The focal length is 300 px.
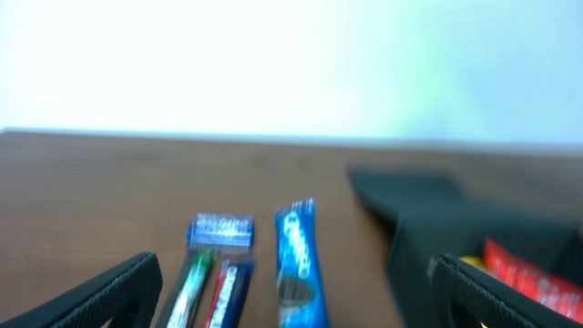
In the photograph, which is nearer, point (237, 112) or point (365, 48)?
point (365, 48)

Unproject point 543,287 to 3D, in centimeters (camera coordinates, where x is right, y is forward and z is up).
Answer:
(21.9, 25.8, -10.8)

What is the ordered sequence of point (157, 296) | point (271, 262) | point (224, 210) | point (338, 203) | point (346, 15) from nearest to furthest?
point (157, 296) < point (271, 262) < point (224, 210) < point (338, 203) < point (346, 15)

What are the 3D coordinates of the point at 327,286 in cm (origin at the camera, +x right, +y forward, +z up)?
(3.6, 32.1, -13.2)

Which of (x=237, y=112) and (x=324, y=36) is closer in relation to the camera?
(x=324, y=36)

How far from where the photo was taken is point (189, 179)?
1.579 feet

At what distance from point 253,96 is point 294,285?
0.442 metres

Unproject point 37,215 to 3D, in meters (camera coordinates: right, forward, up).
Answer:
(-0.337, 0.385, -0.067)

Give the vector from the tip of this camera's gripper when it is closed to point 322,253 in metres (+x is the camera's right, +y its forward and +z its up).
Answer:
(0.036, 0.266, -0.075)

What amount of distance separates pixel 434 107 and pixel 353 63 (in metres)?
0.211

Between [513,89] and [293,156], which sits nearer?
[293,156]

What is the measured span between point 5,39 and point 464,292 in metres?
0.799

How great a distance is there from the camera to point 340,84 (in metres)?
0.619

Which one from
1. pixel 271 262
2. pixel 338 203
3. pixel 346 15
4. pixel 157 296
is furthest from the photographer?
pixel 346 15

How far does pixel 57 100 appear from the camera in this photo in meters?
0.602

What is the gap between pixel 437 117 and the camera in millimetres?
659

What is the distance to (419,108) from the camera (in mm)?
649

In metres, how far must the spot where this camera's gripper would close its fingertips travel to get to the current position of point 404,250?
0.233

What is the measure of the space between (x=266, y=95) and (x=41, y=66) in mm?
442

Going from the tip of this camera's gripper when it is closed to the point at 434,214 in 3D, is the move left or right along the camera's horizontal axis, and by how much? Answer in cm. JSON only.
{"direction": "right", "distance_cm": 14.7}

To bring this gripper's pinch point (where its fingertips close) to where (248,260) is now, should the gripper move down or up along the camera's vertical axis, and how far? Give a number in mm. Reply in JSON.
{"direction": "down", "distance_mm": 75}

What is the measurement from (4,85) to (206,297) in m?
0.642

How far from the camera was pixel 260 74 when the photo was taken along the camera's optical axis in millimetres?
603

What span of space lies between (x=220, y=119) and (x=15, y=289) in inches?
16.79

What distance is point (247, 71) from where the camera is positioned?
1.964ft

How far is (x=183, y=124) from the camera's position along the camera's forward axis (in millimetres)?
636

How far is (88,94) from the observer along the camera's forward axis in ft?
1.967
